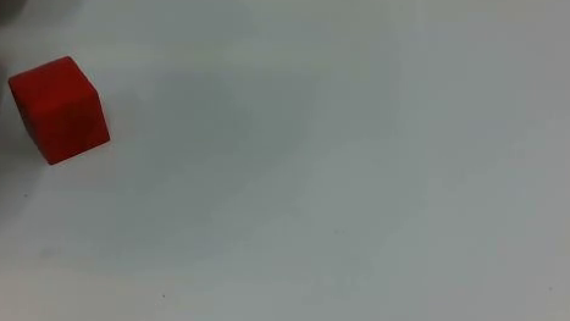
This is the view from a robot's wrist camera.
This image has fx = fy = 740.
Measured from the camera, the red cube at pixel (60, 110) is 515 millimeters away.
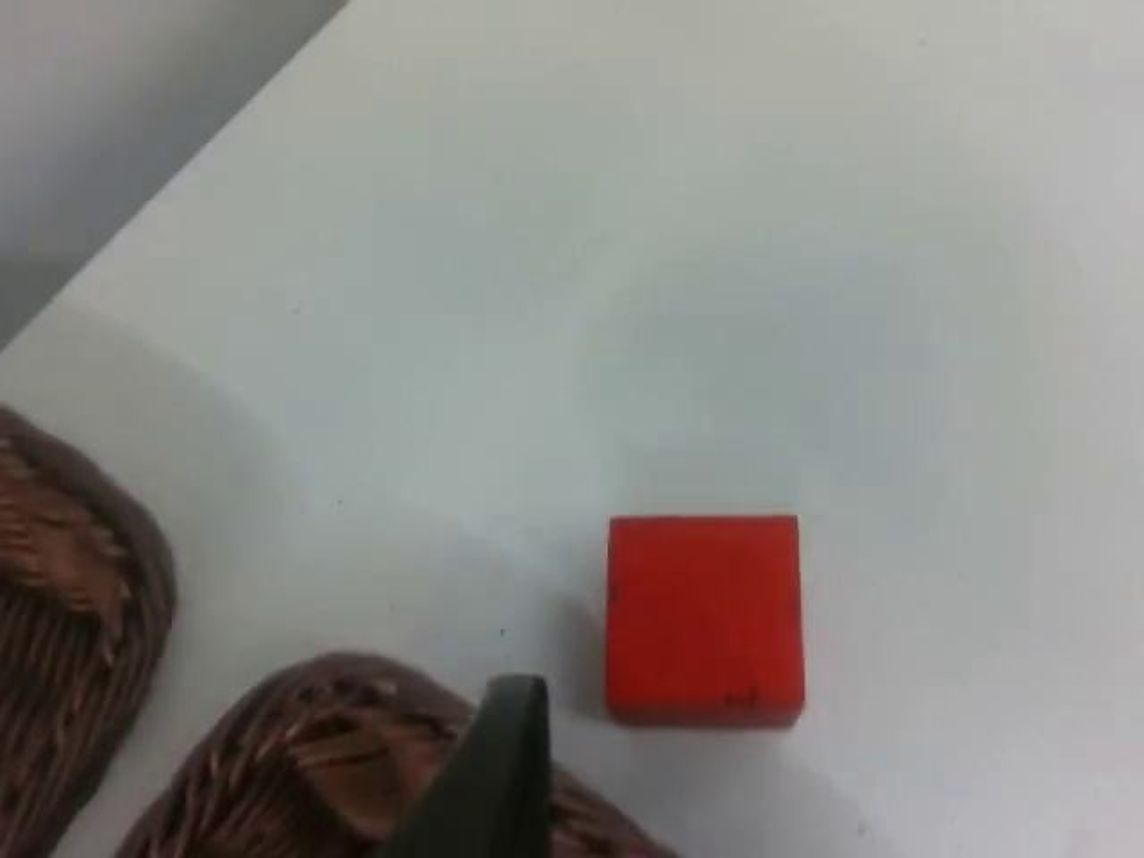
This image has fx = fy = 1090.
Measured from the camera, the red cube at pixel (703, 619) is 269 millimeters away.
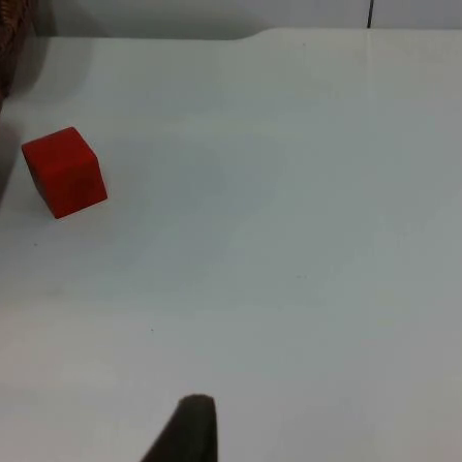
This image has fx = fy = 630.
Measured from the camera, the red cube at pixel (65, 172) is 515 millimeters away.
